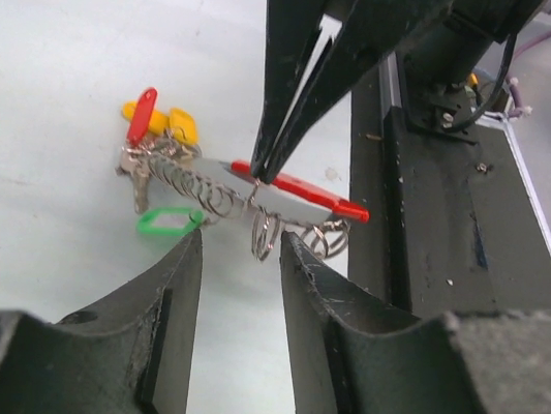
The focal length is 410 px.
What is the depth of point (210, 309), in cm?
23.4
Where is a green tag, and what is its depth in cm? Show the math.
Location: (175, 222)
Opposite edges: (138, 221), (202, 221)
Apparent size = 202 - 138 = 64 px
Actual size ≈ 4.1 cm
Distance from the camera = focal length * actual size / apparent size = 410 * 4.1 / 64 = 26.3 cm
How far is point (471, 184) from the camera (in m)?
0.340
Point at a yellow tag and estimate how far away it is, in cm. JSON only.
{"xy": [182, 123], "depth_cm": 30.7}
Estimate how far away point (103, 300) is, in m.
0.083
